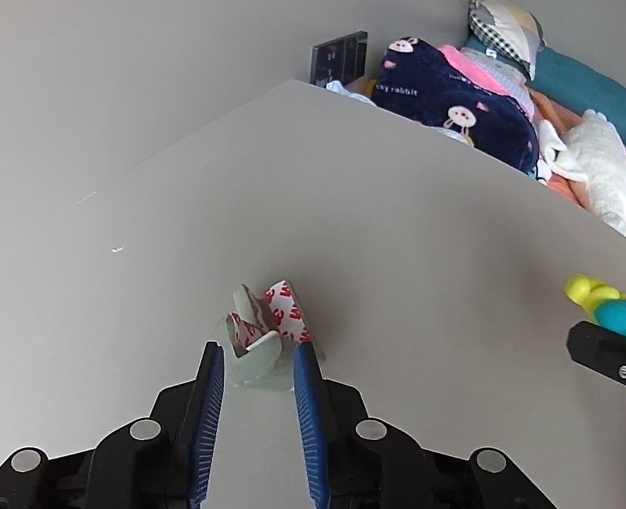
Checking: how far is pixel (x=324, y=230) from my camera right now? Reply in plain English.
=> Approximately 0.291 m.
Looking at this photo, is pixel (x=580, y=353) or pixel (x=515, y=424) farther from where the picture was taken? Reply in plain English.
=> Pixel (x=515, y=424) is further.
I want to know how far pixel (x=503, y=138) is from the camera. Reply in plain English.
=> I'd say 0.536 m.
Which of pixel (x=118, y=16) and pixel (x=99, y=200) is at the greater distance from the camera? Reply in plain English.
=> Pixel (x=99, y=200) lies farther out.
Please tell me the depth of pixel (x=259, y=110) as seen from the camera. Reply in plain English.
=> The camera is 0.413 m from pixel (x=259, y=110).
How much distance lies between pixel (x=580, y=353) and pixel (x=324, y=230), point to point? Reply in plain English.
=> Around 0.197 m, point to point.
